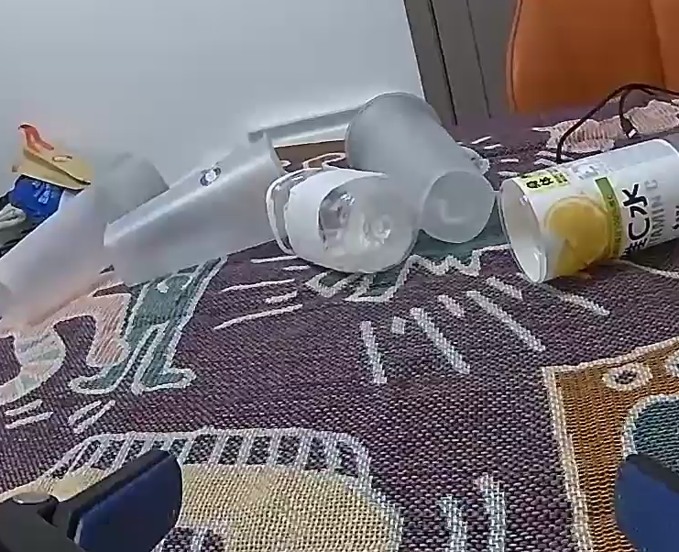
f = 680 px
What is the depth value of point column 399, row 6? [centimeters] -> 180.1 cm
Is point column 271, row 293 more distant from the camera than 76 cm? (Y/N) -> N
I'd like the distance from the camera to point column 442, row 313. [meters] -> 0.387 m
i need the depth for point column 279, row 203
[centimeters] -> 48.6 cm
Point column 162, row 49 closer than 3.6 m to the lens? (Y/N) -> Y
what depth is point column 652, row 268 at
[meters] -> 0.371 m
